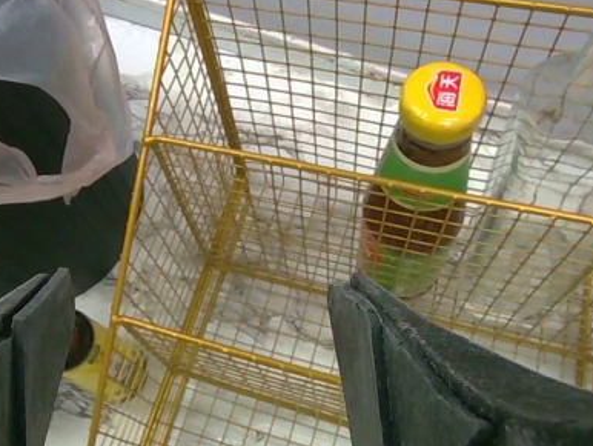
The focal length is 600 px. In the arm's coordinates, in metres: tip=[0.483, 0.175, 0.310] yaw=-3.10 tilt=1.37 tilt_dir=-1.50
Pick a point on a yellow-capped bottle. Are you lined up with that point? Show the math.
Yellow-capped bottle: at (409, 228)
Going straight down, the gripper lands at: (288, 444)
Error right in the picture ~ 0.074 m
Error up in the picture ~ 0.077 m
Picture right, in the arm's axes = (cos(yaw), sin(yaw)) = (cos(-3.10), sin(-3.10)) = (-0.999, -0.042)
Picture up, in the arm's axes = (-sin(yaw), cos(yaw)) = (0.042, -0.999)
Move = error right * picture right + error up * picture up = 0.074 * (-0.999, -0.042) + 0.077 * (0.042, -0.999) = (-0.071, -0.080) m
Goal = tip + move = (0.483, 0.175) + (-0.071, -0.080) = (0.412, 0.095) m
Distance to move = sqrt((-0.071)**2 + (-0.080)**2) = 0.107 m
Lined up (within 0.02 m)? 0.107 >= 0.02, so no
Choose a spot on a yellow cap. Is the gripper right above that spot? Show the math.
Yellow cap: at (443, 97)
Going straight down, the gripper lands at: (288, 444)
Error right in the picture ~ 0.082 m
Error up in the picture ~ 0.095 m
Picture right, in the arm's axes = (cos(yaw), sin(yaw)) = (cos(-3.10), sin(-3.10)) = (-0.999, -0.042)
Picture up, in the arm's axes = (-sin(yaw), cos(yaw)) = (0.042, -0.999)
Move = error right * picture right + error up * picture up = 0.082 * (-0.999, -0.042) + 0.095 * (0.042, -0.999) = (-0.078, -0.098) m
Goal = tip + move = (0.483, 0.175) + (-0.078, -0.098) = (0.405, 0.077) m
Distance to move = sqrt((-0.078)**2 + (-0.098)**2) = 0.125 m
Lined up (within 0.02 m)? 0.125 >= 0.02, so no
